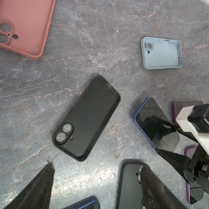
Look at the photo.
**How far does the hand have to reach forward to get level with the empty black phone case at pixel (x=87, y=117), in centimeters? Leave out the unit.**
13.2

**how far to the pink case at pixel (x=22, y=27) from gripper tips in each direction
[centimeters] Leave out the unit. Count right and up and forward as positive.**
(-12.1, 10.6, 16.4)

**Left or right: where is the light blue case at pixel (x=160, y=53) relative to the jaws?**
right

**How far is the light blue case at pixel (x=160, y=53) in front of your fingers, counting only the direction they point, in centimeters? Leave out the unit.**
28.0

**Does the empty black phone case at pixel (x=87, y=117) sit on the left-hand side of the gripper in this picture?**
yes

